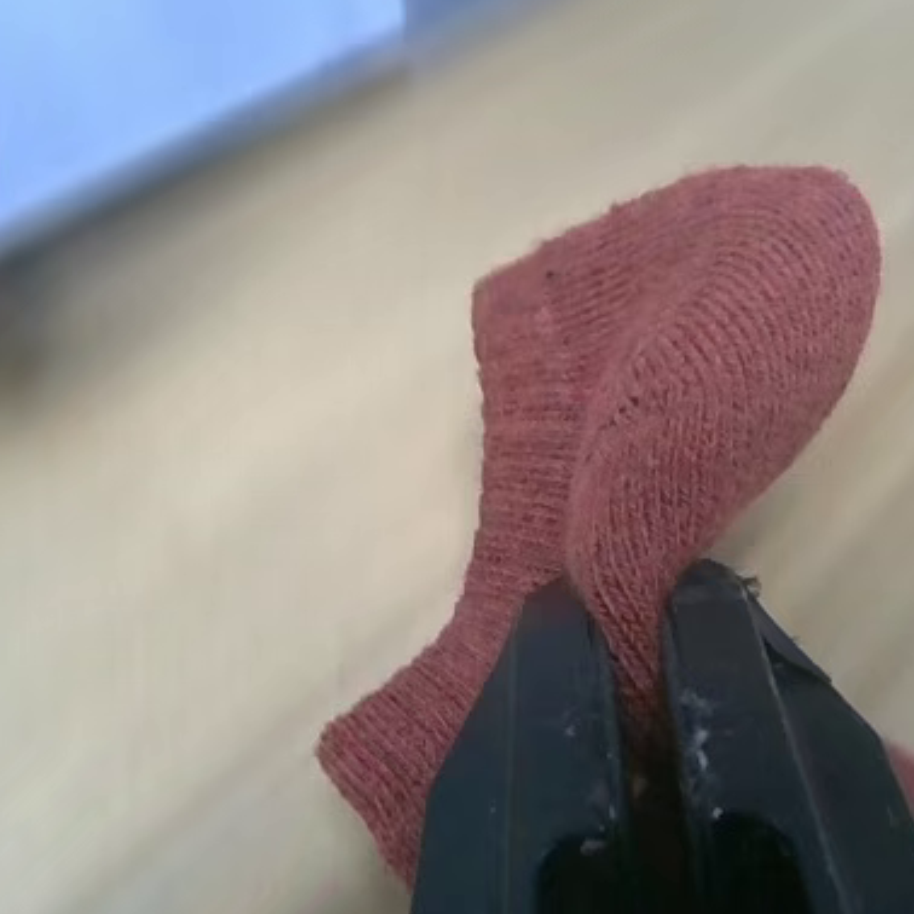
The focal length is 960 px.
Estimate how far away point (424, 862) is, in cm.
6.4
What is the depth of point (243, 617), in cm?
16.4
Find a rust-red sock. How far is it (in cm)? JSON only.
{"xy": [673, 378], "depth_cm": 9.3}
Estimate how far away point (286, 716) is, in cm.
15.5
